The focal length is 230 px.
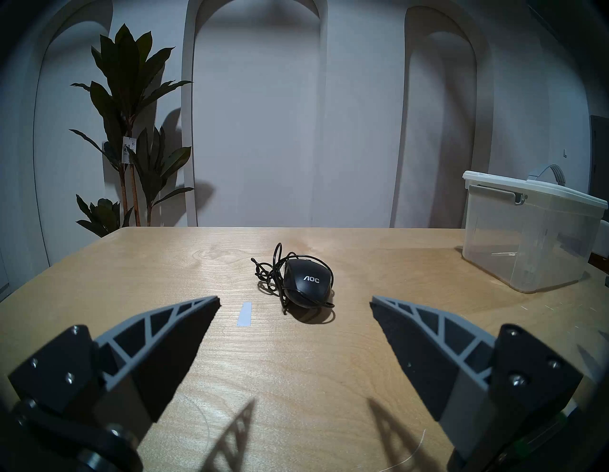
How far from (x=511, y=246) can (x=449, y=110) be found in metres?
1.760

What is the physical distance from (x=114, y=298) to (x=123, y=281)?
49 millimetres

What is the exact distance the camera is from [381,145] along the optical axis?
1.376m

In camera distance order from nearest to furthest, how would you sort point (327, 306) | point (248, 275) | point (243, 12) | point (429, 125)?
point (327, 306) → point (248, 275) → point (243, 12) → point (429, 125)

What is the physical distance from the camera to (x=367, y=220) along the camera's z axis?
1.503 m

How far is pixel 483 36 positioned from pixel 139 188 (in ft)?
8.525

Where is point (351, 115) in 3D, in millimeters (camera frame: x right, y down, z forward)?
(298, -699, 1306)

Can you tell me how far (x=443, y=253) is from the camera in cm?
45.3

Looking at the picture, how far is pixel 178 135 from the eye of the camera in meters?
1.199

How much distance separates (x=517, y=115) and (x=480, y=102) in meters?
0.335

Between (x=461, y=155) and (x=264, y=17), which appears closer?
(x=264, y=17)

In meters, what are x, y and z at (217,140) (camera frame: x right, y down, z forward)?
(-0.521, -0.595, 1.413)

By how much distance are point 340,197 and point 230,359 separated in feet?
4.367

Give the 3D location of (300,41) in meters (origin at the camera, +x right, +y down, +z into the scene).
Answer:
(0.002, -1.215, 1.302)

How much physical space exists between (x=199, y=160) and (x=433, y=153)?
1.659m

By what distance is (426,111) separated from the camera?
154.8 centimetres

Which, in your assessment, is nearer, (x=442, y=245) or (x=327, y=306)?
(x=327, y=306)

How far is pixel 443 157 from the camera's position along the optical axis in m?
1.657

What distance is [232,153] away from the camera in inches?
56.86

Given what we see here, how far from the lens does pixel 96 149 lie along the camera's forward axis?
1.283 metres

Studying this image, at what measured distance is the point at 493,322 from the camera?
23.6 centimetres

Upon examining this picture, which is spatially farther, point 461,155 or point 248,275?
point 461,155

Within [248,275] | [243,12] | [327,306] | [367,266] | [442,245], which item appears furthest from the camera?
[243,12]
